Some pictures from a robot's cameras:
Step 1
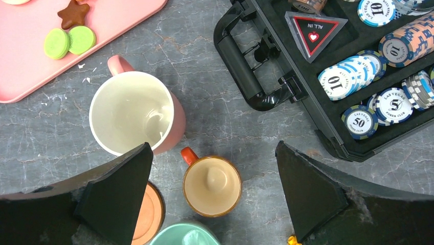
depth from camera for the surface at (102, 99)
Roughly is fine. That's 8in.
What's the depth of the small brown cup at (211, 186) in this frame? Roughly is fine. 11in, roughly.
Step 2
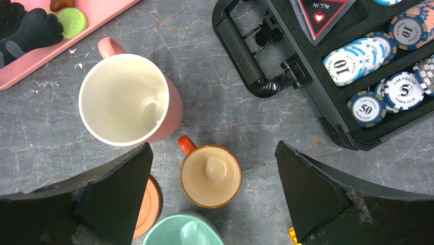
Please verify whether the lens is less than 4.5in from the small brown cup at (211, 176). Nope
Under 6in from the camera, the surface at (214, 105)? Nope
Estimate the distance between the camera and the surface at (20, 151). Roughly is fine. About 12in from the camera.
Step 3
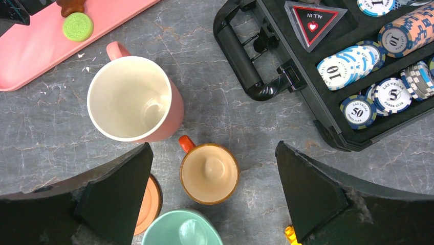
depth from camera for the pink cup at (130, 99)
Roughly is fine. Maybe 10in.
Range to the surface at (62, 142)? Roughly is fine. That's 12in.
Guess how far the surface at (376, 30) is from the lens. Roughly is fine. It's about 10in away.
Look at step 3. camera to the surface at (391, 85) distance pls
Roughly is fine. Its depth is about 10in.
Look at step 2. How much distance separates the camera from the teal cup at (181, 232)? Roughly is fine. Its depth is about 11in.
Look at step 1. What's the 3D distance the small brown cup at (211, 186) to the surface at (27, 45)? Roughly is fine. About 14in apart.
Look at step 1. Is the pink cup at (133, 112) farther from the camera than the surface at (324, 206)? Yep
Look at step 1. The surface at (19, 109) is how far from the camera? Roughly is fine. Maybe 13in.
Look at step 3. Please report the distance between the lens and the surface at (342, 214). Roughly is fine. That's 3in.
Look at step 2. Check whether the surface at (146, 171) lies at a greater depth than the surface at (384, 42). Nope
